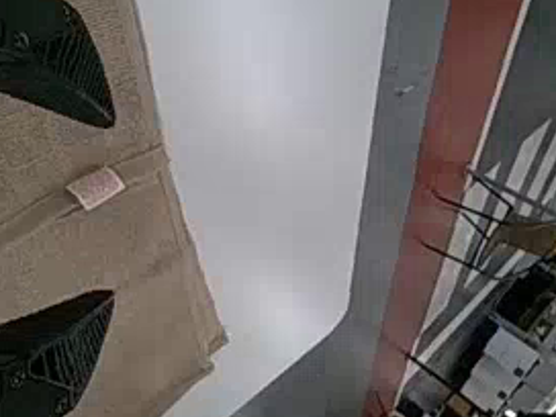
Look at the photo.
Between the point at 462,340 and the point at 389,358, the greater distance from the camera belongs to the point at 462,340.
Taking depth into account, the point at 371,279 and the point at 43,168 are 3.09 m apart.
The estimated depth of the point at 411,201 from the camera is 2.99 m.
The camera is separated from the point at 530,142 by 4.33 m.
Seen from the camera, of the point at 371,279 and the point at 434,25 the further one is the point at 371,279.
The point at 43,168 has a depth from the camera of 0.27 m.
